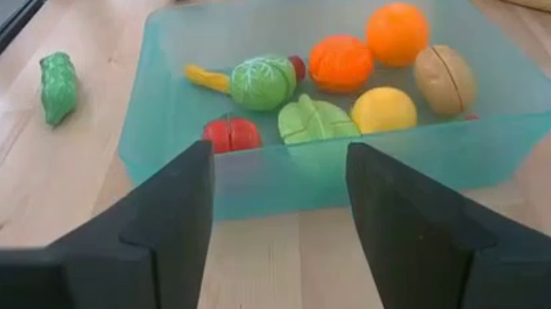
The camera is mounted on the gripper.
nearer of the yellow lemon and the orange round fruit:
yellow lemon
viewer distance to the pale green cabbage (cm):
32.8
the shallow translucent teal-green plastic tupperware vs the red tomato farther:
red tomato
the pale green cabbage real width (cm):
5.2
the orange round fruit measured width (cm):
4.9
